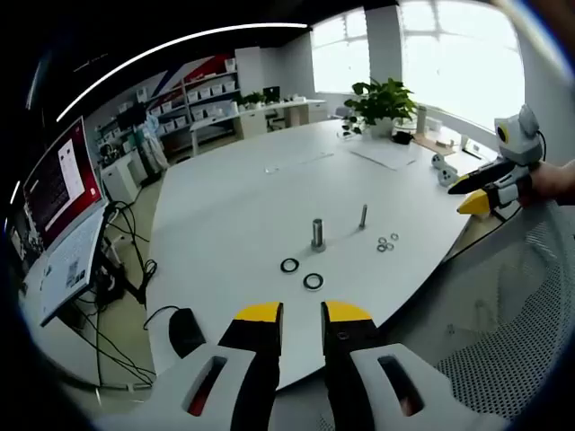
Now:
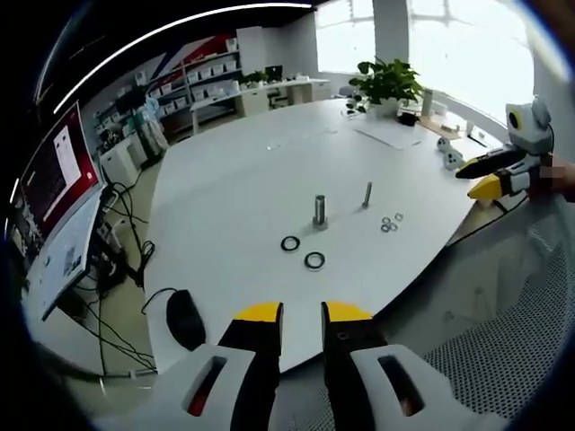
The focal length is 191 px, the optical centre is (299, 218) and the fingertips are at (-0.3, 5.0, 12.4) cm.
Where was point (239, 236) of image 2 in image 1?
[239, 258]
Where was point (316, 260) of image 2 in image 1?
[314, 281]
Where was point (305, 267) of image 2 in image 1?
[304, 287]
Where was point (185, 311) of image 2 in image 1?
[188, 328]
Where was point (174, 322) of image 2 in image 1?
[177, 339]
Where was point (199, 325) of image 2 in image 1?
[202, 341]
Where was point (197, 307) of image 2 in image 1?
[199, 325]
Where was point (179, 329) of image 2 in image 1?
[182, 345]
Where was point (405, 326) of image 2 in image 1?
[405, 340]
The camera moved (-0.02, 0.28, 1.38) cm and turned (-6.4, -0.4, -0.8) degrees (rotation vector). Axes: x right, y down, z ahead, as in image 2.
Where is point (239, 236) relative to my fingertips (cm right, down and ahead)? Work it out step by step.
Match in image 1: (239, 258)
Lens distortion: small
Corrected for the turn = (239, 258) rotated by (6.4, 0.4, 0.8) degrees = (241, 235)
Parallax in x = 241 - 239 = 2 px, too small to triangulate
Depth by eye ≈ 36.4 cm
Right of the camera ≈ -11.9 cm
Down from the camera ≈ 3.6 cm
From the fingertips = (right, down, depth) - fingertips = (-11.9, 3.6, 36.4) - (-0.3, 5.0, 12.4) = (-11.6, -1.4, 24.0) cm
Between the fingers? no
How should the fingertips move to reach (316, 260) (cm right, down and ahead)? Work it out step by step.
Match in image 1: (314, 281)
Lens distortion: small
Corrected for the turn = (314, 281) rotated by (6.4, 0.4, 0.8) degrees = (314, 258)
Parallax in x = 314 - 316 = -2 px, too small to triangulate
Depth by eye ≈ 31.4 cm
Right of the camera ≈ 2.8 cm
Down from the camera ≈ 7.1 cm
From the fingertips = (right, down, depth) - fingertips = (2.8, 7.1, 31.4) - (-0.3, 5.0, 12.4) = (3.1, 2.1, 19.0) cm
Between the fingers? no
